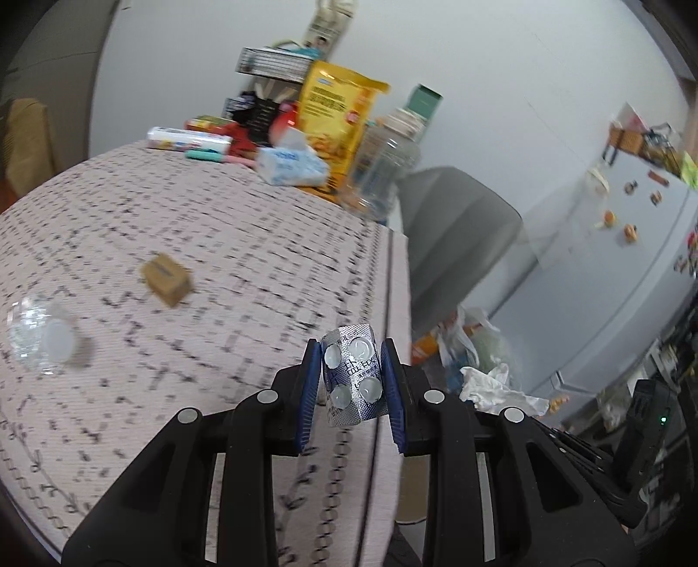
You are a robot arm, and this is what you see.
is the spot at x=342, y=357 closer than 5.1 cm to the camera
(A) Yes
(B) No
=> (B) No
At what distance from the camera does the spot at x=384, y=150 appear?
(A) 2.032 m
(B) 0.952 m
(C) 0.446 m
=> (C) 0.446 m
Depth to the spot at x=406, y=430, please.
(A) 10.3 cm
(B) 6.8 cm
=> (B) 6.8 cm
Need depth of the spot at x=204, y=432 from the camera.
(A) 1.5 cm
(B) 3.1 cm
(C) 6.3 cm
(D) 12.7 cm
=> (C) 6.3 cm
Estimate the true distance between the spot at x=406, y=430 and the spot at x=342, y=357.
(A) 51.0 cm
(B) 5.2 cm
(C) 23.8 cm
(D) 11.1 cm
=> (B) 5.2 cm
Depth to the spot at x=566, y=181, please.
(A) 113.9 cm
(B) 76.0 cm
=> (B) 76.0 cm
